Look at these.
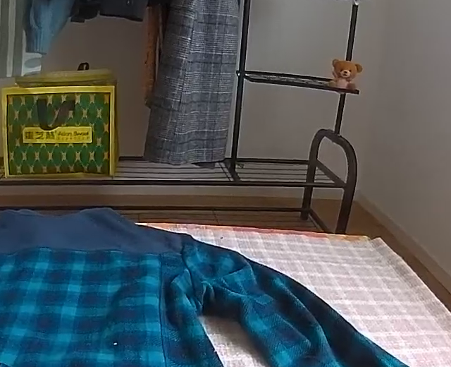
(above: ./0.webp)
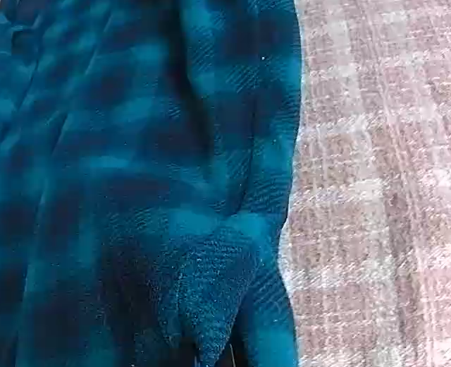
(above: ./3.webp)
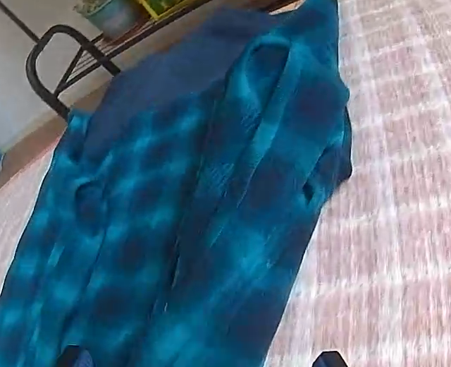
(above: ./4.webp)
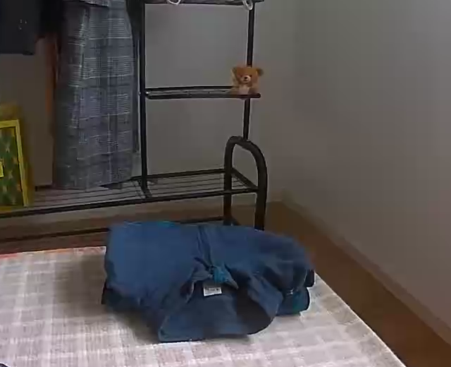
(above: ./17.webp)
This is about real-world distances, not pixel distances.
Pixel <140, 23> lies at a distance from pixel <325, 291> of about 0.90 m.
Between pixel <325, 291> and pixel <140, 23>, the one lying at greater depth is pixel <140, 23>.
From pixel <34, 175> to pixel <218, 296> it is 0.98 m.
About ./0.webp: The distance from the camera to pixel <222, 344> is 0.47 m.
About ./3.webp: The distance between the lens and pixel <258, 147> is 0.19 m.
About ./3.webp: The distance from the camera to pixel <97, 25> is 0.36 m.
